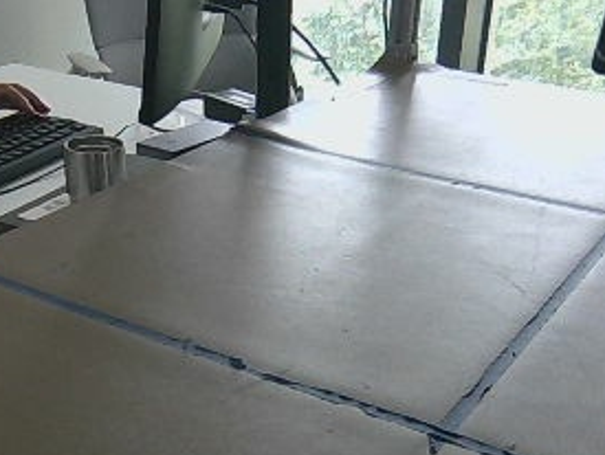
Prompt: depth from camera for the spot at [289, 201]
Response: 0.900m

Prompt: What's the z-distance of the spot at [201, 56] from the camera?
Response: 1.132m

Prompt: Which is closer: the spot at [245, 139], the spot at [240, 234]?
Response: the spot at [240, 234]

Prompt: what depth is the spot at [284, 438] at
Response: 0.557m

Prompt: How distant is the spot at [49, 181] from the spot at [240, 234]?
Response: 0.436m

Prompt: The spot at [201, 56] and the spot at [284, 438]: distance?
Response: 0.658m

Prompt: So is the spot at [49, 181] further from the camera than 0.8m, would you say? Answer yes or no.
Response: yes

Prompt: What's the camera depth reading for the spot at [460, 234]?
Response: 0.847m

